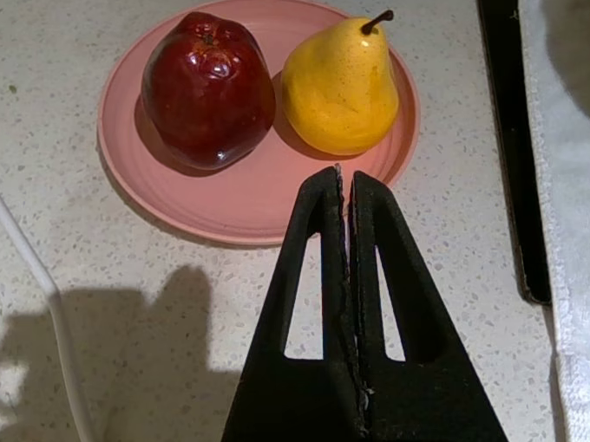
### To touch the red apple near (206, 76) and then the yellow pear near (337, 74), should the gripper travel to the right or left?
right

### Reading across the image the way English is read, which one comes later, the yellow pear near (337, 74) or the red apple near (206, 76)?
the yellow pear

